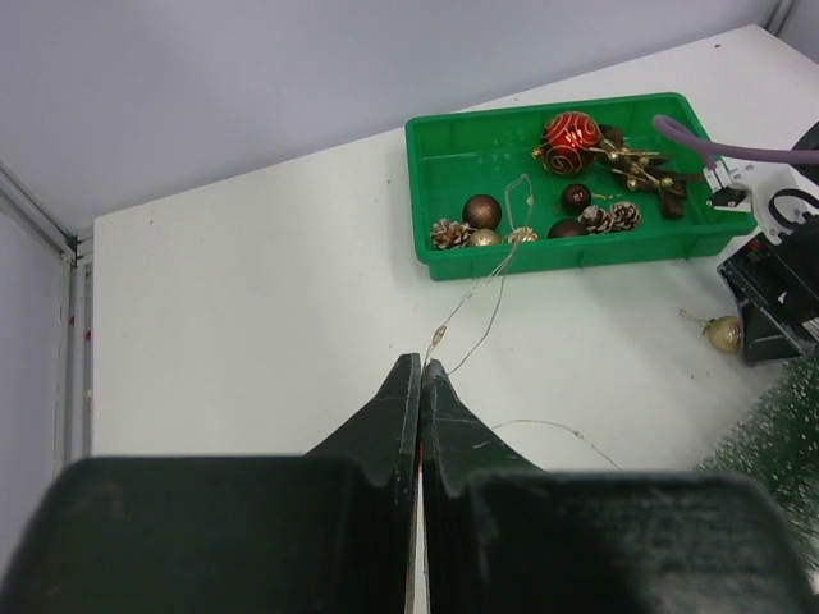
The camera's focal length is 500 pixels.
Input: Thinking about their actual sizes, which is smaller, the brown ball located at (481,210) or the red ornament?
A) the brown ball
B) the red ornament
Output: A
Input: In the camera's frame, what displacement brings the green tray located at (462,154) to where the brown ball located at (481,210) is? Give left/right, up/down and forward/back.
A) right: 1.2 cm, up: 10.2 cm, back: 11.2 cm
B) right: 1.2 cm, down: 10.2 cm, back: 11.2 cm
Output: B
